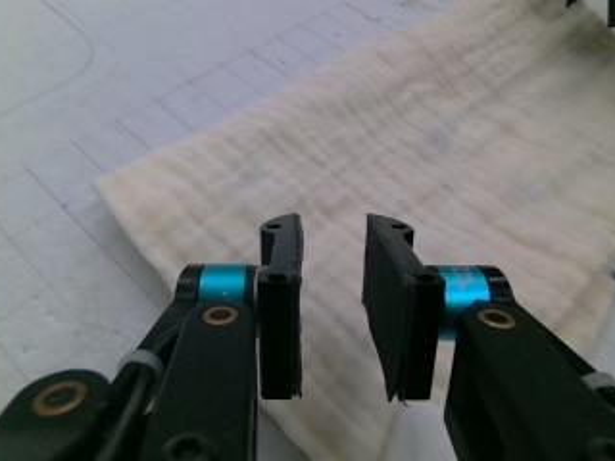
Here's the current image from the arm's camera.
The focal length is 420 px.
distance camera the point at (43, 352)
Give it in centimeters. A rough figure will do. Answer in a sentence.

The distance between the camera and the point at (43, 352) comes out to 12 cm.

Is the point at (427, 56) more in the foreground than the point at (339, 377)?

No

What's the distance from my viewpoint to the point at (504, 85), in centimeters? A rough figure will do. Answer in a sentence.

The estimated depth of the point at (504, 85) from the camera is 23 cm.

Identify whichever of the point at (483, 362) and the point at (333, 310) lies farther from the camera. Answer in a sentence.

Between the point at (483, 362) and the point at (333, 310), the object deeper in the scene is the point at (333, 310).

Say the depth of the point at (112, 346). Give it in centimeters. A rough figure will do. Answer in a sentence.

The estimated depth of the point at (112, 346) from the camera is 12 cm.

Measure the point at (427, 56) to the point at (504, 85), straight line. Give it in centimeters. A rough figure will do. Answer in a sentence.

The actual distance between the point at (427, 56) and the point at (504, 85) is close to 5 cm.

